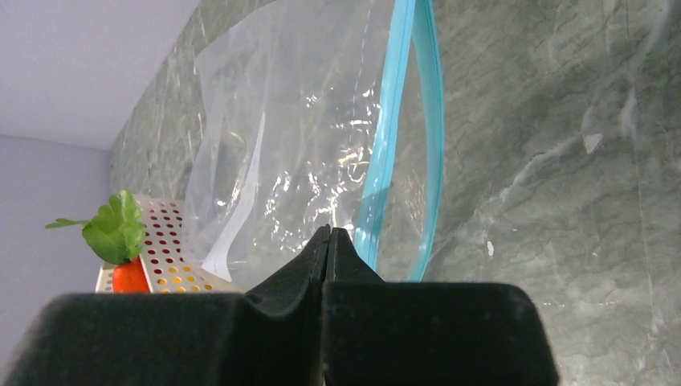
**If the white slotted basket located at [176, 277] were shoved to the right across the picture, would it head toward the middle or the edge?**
the middle

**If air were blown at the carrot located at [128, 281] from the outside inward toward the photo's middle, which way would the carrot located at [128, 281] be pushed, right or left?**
right

